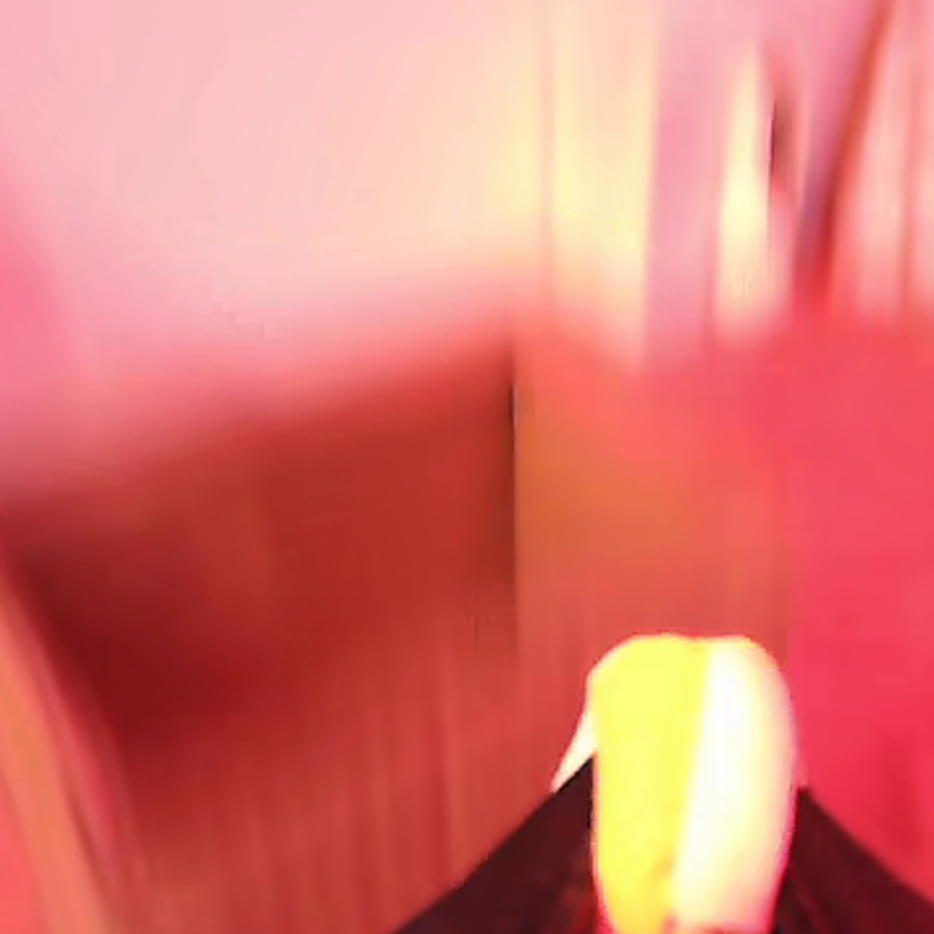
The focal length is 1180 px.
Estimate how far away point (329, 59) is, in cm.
59.5
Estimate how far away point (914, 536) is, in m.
0.568
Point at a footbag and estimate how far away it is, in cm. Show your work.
Position in the image: (686, 791)
Opposite edges: (594, 812), (791, 812)
Apparent size = 791 − 594 = 197 px
Physical size ≈ 1.5 cm
Depth = focal length × physical size / apparent size = 1180 × 1.5 / 197 = 9.0 cm
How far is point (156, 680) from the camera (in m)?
0.294
